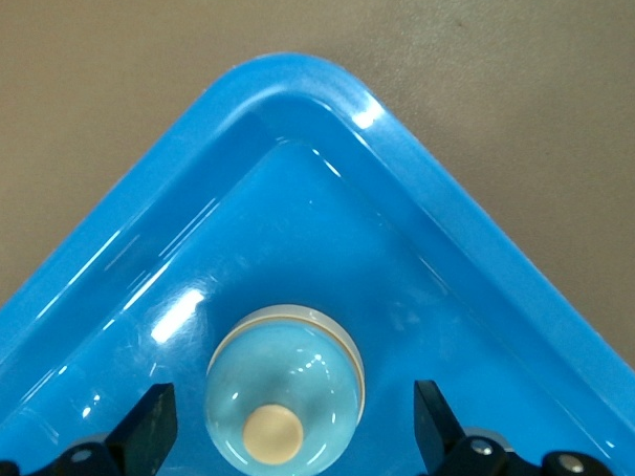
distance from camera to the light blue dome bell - 0.133 meters
